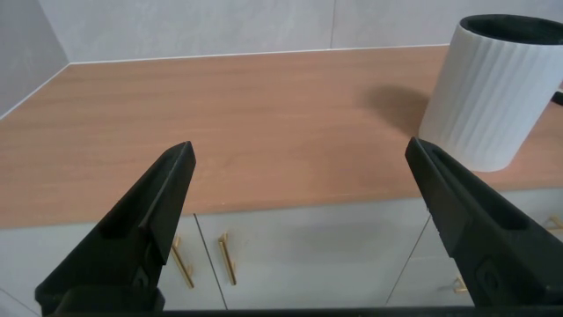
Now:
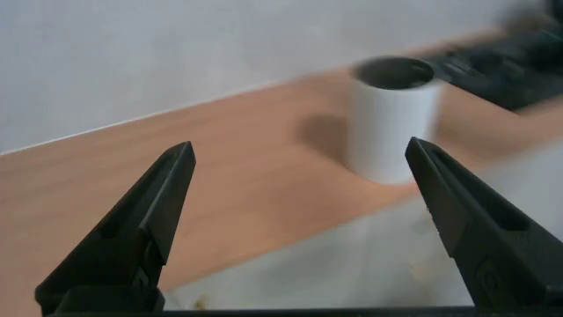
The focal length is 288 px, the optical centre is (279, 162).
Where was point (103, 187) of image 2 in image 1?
[155, 108]
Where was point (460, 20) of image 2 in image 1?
out of view
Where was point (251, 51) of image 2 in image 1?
[331, 10]
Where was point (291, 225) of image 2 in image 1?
[340, 183]
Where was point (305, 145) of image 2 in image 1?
[371, 111]
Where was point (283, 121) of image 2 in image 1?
[351, 84]
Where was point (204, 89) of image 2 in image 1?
[273, 42]
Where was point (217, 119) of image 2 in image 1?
[281, 71]
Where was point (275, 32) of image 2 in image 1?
out of view
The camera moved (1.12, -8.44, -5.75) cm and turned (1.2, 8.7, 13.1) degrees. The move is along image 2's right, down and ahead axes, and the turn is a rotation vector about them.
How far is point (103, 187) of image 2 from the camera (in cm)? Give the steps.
Match in image 1: (155, 108)
Lens distortion: small
Without the rotation = (155, 108) rotated by (-1.2, -8.7, -13.1) degrees = (90, 147)
Parallax in y = 147 - 187 = -40 px
Pixels from centre = 147 - 162 = -15 px
Depth = (focal length × move down - pixels from centre × move ahead) / parallax = (288 × (-8.44) - (-15) × (-5.75)) / (-40) = (-2430.72 - 86.25) / (-40) = -2516.97 / (-40) = 62.9 cm
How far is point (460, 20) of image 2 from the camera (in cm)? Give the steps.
Match in image 1: out of view, so can't triangulate
Depth ≈ 118.2 cm
